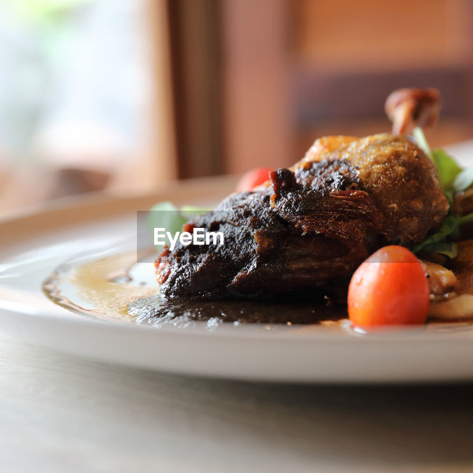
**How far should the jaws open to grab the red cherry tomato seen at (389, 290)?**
approx. 24 mm

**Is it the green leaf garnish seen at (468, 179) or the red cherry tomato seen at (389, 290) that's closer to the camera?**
the red cherry tomato

